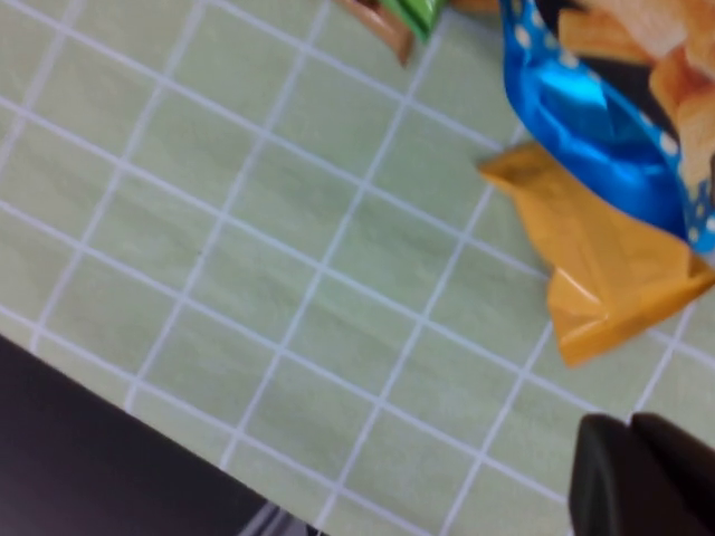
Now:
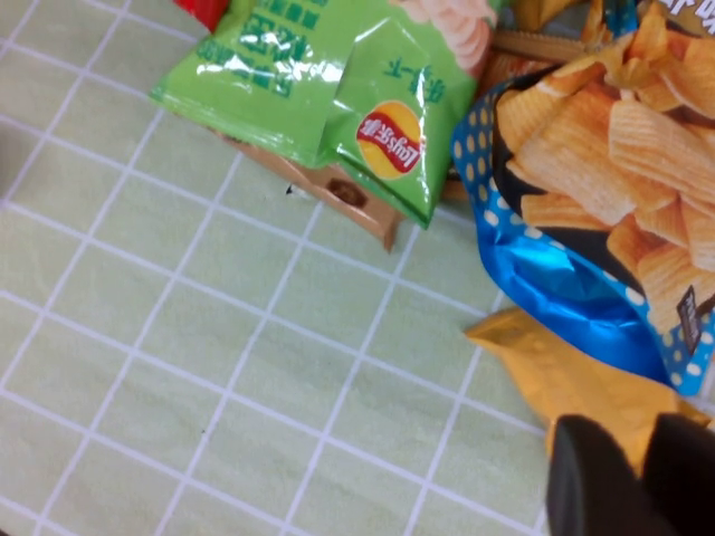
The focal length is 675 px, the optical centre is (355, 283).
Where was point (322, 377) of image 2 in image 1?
[321, 206]
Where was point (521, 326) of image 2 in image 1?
[538, 165]
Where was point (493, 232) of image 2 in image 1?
[522, 54]
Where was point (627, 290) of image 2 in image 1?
[661, 136]
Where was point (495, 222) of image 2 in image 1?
[526, 41]
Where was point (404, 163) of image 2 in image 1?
out of view
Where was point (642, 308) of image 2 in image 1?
[675, 158]
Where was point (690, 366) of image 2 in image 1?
[710, 222]
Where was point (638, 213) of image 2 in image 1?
[689, 46]
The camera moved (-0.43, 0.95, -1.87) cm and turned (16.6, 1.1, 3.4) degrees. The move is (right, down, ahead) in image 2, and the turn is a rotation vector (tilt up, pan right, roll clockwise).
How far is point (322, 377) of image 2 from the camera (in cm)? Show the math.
Match in image 1: (321, 206)
Lens distortion: small
With the camera's turn undone = (321, 206) rotated by (-16.6, -1.1, -3.4) degrees = (309, 406)
Disparity in y = 406 − 377 = 29 px
Pixels from centre = 406 − 283 = 123 px
Depth = (focal length × move down − pixels from centre × move ahead) / disparity = (675 × 0.95 − 123 × (-1.87)) / 29 = (641.25 − (-230.01)) / 29 = 871.26 / 29 = 30.0 cm
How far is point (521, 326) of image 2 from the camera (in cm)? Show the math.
Match in image 1: (538, 165)
Lens distortion: small
With the camera's turn undone = (538, 165) rotated by (-16.6, -1.1, -3.4) degrees = (521, 352)
Disparity in y = 352 − 326 = 26 px
Pixels from centre = 352 − 283 = 69 px
Depth = (focal length × move down − pixels from centre × move ahead) / disparity = (675 × 0.95 − 69 × (-1.87)) / 26 = (641.25 − (-129.03)) / 26 = 770.28 / 26 = 29.6 cm
